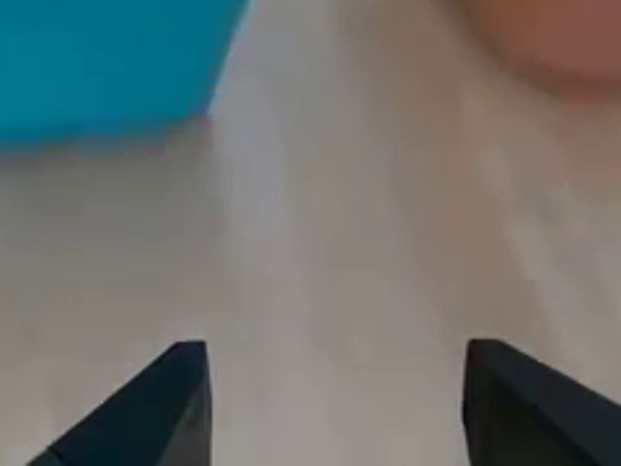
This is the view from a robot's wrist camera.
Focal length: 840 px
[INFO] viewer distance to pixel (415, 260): 33.9 centimeters
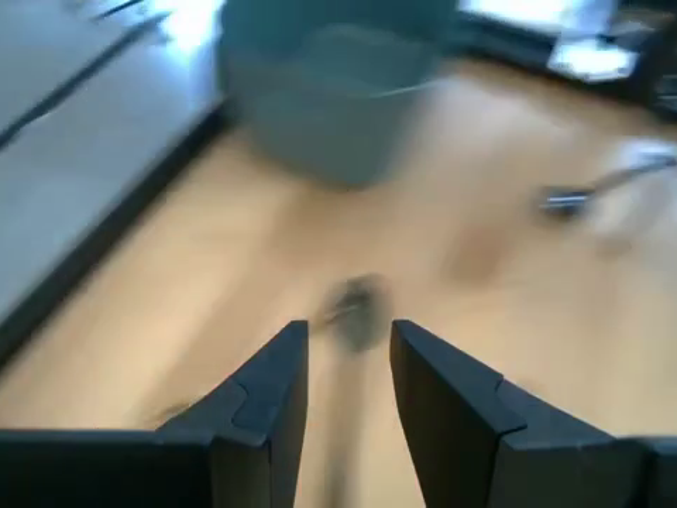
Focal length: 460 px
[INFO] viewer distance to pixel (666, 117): 50.0 centimeters
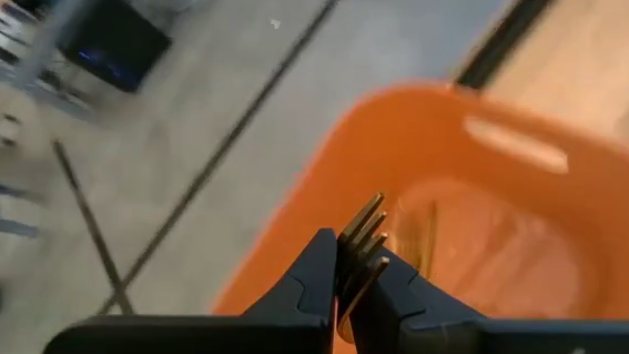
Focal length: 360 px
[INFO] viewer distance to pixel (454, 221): 30.0 centimeters
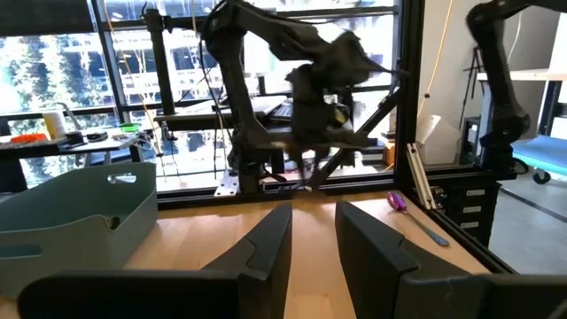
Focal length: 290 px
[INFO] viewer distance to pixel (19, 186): 277.5 centimeters
